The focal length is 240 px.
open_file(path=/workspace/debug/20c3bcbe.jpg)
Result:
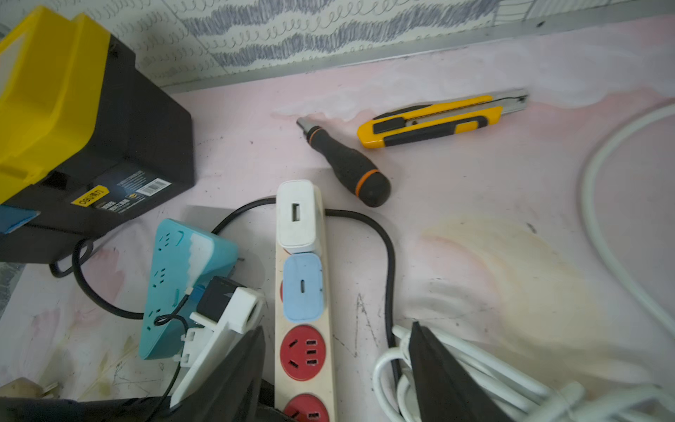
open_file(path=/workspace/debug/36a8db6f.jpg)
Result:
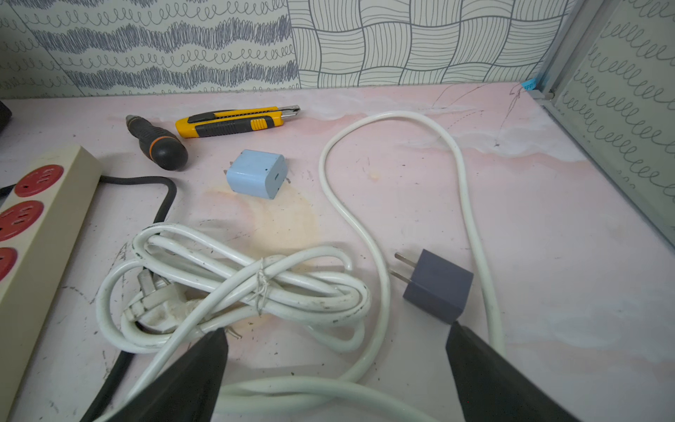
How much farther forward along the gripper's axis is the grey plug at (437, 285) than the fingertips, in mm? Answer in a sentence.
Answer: The grey plug at (437, 285) lies ahead of the gripper tips, along the gripper axis, by 50 millimetres.
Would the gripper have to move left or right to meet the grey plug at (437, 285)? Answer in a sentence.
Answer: To bring the tool in line with the grey plug at (437, 285), nudge it right.
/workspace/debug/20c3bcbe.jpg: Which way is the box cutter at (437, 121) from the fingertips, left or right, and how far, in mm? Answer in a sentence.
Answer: The horizontal offset in the image from the tool tip to the box cutter at (437, 121) is 99 millimetres to the right.
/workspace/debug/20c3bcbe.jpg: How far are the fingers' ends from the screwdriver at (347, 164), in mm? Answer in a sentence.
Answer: From the end effector fingertips to the screwdriver at (347, 164) it is 167 millimetres.
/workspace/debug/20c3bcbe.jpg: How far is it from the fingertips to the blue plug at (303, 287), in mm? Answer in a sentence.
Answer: The gap between the jaw tips and the blue plug at (303, 287) is about 79 millimetres.
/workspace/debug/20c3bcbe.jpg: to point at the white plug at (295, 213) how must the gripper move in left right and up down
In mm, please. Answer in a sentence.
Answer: To point right at the white plug at (295, 213), I need to shift 29 millimetres to the left and 9 millimetres up.
